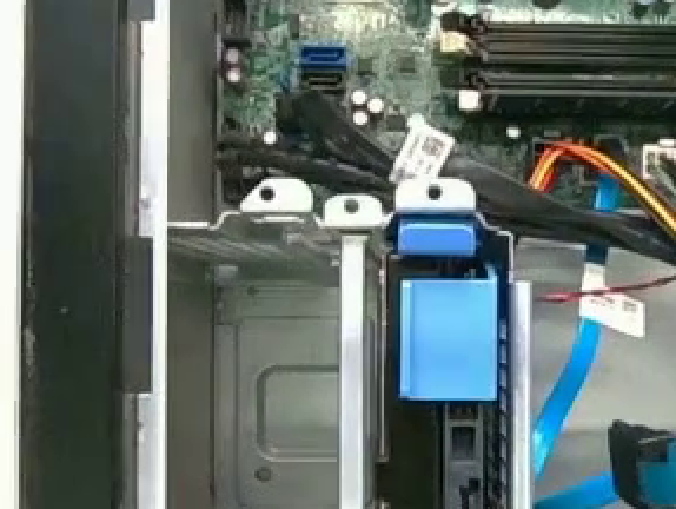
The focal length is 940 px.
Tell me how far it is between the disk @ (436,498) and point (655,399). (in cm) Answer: It's about 17.6 cm.
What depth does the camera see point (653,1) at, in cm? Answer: Point (653,1) sits about 33.9 cm away.
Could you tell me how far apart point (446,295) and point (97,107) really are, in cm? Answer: About 8.0 cm, straight-line.
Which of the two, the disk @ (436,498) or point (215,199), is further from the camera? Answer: The farther one is point (215,199).
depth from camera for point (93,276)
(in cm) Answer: Point (93,276) sits about 19.2 cm away.
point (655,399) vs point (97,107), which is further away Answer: Point (655,399) is the farther one.
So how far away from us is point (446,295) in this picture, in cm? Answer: 20.1 cm or so.
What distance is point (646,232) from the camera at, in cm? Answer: It's roughly 28.8 cm from the lens.
